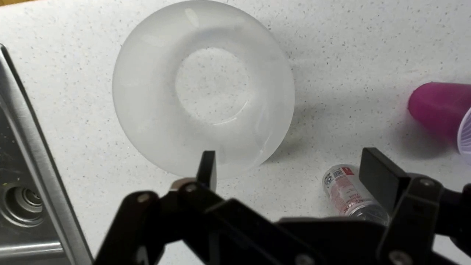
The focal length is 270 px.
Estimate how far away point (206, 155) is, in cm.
15.0
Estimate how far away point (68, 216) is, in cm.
43.0
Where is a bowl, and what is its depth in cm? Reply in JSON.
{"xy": [147, 92], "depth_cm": 31.5}
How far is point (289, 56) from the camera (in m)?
0.360
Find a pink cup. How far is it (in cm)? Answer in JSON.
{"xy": [438, 110], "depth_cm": 32.2}
